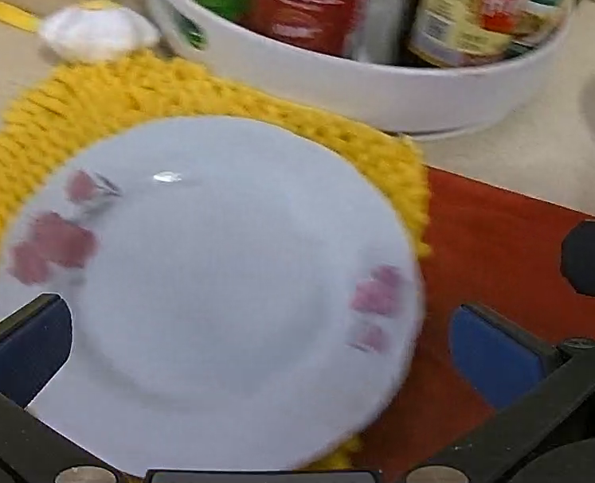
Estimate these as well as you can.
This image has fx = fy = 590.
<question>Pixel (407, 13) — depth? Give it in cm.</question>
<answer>27.9 cm</answer>
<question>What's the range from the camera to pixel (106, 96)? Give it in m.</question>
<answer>0.284 m</answer>
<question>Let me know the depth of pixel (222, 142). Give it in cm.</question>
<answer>26.6 cm</answer>
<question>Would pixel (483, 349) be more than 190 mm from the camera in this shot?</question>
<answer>no</answer>
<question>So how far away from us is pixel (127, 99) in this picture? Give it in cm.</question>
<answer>28.6 cm</answer>
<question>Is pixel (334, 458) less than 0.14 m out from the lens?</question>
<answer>no</answer>
